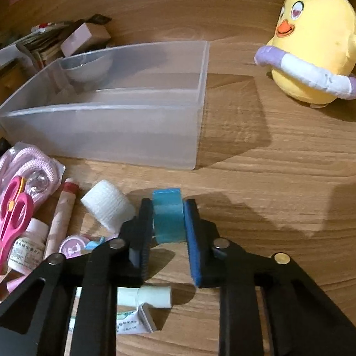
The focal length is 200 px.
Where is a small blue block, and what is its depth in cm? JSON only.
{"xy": [167, 215], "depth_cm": 11.4}
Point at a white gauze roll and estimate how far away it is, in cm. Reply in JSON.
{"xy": [108, 205], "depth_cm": 12.6}
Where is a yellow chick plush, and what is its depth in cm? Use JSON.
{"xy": [315, 49], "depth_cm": 15.1}
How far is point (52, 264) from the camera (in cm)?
6.1
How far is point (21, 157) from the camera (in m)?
0.173
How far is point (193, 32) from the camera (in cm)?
30.9
